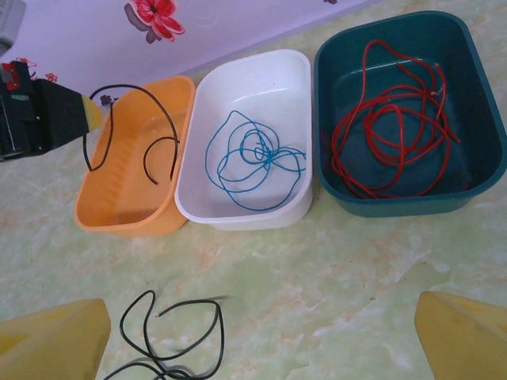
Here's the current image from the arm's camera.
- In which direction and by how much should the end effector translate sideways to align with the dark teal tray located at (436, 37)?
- Right by 21.4 centimetres
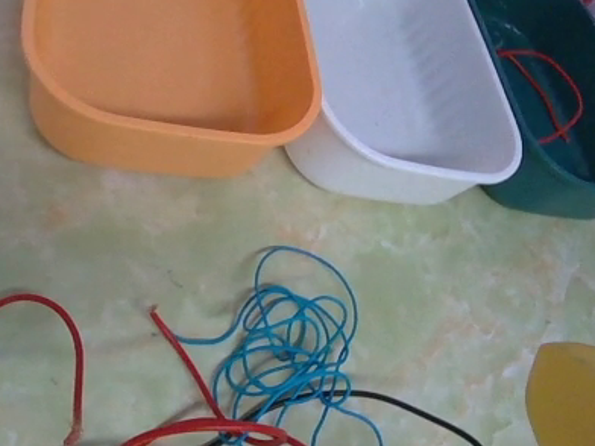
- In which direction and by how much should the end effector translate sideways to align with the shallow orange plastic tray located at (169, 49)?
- Left by 4.4 centimetres
